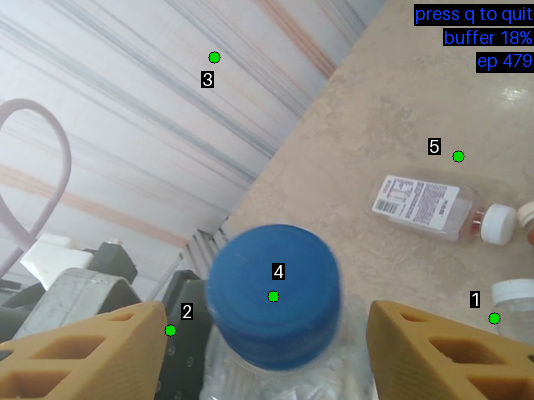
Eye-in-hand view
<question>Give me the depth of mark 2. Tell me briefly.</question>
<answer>It's 0.161 meters away.</answer>
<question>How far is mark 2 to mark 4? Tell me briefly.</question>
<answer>I'd say 0.088 meters.</answer>
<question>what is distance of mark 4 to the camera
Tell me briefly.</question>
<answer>Somewhere near 0.097 meters.</answer>
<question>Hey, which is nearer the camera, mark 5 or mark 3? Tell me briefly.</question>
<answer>Mark 5 is closer.</answer>
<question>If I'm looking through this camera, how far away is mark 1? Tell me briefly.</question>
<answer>The camera is 0.322 meters from mark 1.</answer>
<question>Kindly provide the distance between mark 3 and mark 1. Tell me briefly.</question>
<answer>Estimated: 0.585 meters.</answer>
